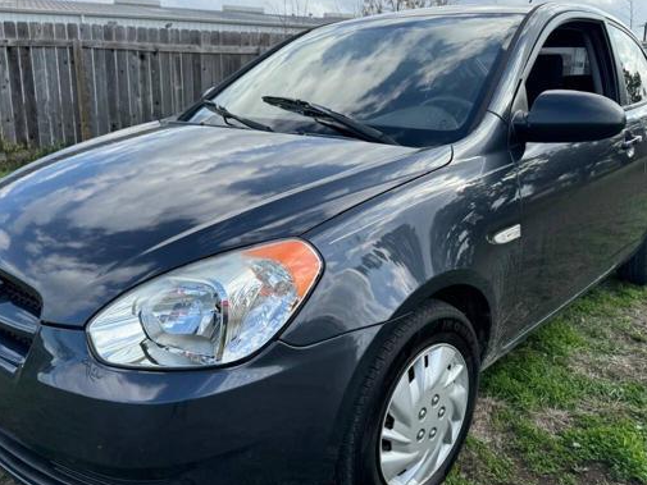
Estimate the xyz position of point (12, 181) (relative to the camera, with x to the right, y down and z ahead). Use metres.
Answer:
(-1.17, -0.23, 2.22)

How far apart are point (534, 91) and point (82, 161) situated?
192 cm

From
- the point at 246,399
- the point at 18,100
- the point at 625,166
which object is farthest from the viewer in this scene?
the point at 18,100

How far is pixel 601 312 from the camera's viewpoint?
361 cm

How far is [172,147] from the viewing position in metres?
2.27

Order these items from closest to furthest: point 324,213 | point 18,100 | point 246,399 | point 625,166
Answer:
point 246,399, point 324,213, point 625,166, point 18,100

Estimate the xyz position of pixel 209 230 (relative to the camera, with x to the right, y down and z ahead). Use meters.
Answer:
(-0.29, -0.03, 1.55)

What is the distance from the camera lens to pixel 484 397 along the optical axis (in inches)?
104

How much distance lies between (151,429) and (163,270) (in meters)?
0.37

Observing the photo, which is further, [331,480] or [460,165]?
[460,165]

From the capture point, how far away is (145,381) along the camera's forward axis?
1336 mm

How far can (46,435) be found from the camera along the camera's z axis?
1.42 meters

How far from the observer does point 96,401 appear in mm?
1339

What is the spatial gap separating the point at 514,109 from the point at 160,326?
1563 millimetres

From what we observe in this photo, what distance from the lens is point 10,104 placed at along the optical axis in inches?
286

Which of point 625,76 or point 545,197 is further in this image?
point 625,76

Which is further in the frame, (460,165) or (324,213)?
(460,165)

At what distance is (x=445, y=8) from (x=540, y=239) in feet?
4.20

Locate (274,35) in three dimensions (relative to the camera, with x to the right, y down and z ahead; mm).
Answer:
(-732, -3115, 9008)

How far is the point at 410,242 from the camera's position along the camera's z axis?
171 cm

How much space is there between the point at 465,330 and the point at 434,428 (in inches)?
12.5

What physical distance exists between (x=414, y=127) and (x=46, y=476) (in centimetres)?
160

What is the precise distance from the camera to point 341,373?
150 cm
